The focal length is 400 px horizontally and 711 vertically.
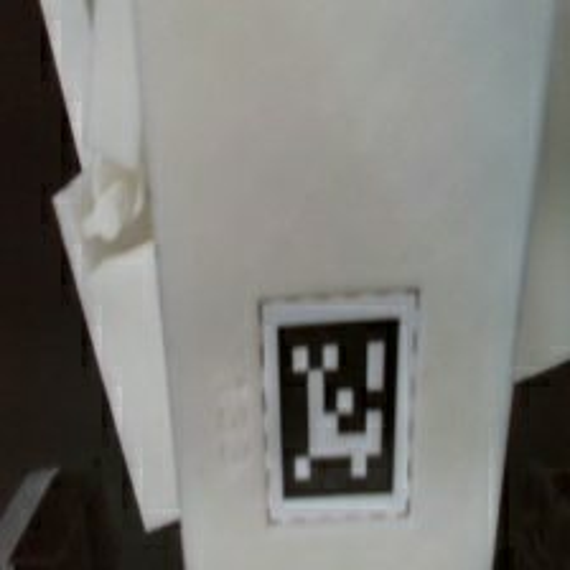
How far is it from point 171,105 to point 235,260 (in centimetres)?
1.6

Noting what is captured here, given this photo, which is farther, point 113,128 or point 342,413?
point 113,128

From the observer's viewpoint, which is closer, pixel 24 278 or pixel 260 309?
pixel 260 309

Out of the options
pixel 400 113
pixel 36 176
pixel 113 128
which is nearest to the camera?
pixel 400 113

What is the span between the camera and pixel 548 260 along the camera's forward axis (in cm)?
10.1

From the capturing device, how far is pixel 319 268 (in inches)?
2.58

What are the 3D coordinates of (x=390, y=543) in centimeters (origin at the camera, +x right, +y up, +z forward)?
(1.9, -2.8, 7.7)

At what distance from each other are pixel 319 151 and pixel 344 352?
20mm

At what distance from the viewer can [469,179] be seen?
62mm

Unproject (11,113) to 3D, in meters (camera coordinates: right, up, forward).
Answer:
(-0.154, 0.052, 0.223)

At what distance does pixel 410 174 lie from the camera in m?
0.062

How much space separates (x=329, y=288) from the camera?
0.066m

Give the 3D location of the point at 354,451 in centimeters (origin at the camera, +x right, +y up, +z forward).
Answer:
(1.2, -1.7, 7.3)

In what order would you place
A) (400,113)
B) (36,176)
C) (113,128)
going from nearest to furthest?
(400,113) → (113,128) → (36,176)

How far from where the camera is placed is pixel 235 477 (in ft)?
0.244

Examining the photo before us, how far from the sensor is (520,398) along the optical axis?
250 millimetres

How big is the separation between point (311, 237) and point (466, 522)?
1.71 inches

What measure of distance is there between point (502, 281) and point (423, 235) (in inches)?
0.55

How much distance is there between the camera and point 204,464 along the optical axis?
74 millimetres

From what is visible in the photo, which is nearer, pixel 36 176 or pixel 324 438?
pixel 324 438

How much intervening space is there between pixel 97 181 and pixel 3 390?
213 millimetres

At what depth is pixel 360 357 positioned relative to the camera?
0.226 feet
